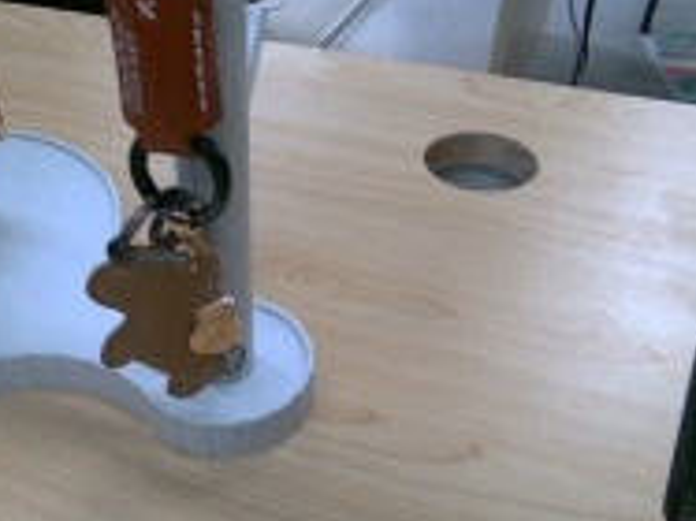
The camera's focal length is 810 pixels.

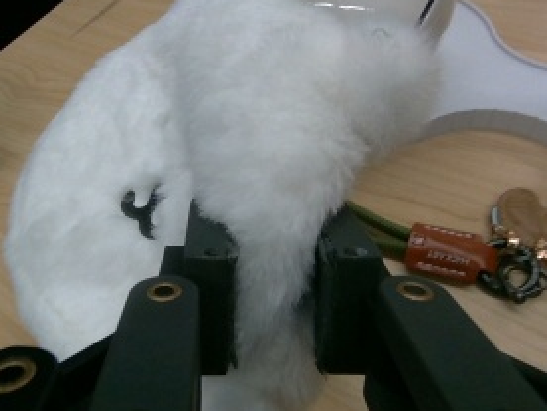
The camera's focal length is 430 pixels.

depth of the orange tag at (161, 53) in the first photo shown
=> That's 174 millimeters.
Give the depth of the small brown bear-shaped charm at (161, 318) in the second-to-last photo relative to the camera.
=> That's 214 millimeters.
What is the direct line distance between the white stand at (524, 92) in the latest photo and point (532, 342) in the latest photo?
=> ~146 millimeters
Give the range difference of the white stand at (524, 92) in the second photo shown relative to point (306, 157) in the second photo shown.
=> Around 179 millimeters deeper.
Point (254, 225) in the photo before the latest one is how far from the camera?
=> Around 339 millimeters.
